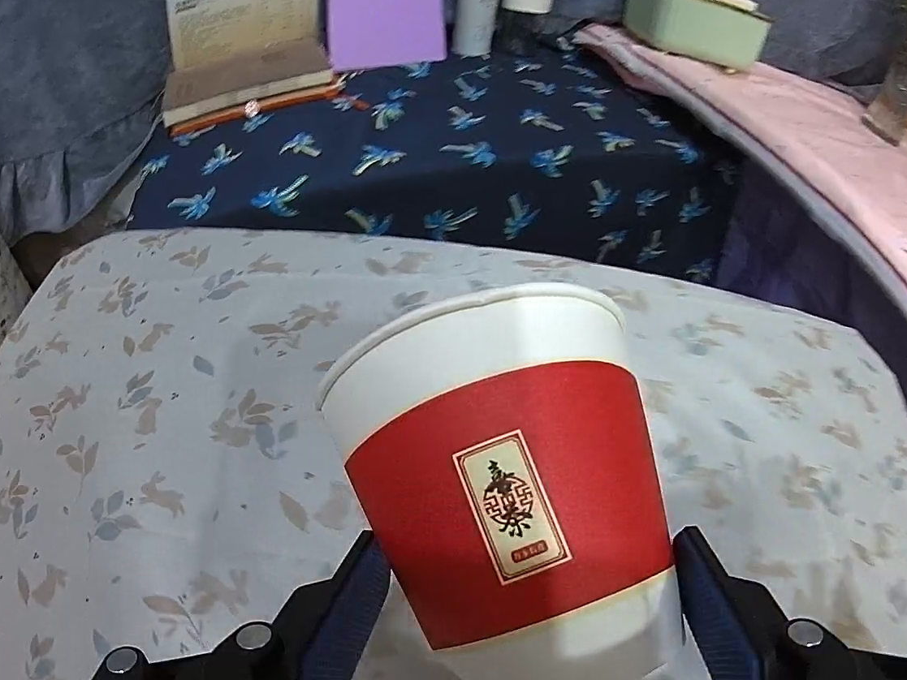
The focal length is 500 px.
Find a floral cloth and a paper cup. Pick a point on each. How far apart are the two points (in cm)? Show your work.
Floral cloth: pixel (535, 155), depth: about 45.1 cm
Paper cup: pixel (485, 422), depth: about 9.6 cm
Offset across the image: about 24.8 cm
Depth offset = 45.1 - 9.6 = 35.5 cm
Straight-line distance = sqrt(offset across the image^2 + depth offset^2) = sqrt(24.8^2 + 35.5^2) = 43.3 cm
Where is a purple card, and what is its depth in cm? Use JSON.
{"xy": [382, 5], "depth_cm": 49.9}
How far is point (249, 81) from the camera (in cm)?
41.7
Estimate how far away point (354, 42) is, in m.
0.51
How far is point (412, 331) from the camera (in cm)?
10.0
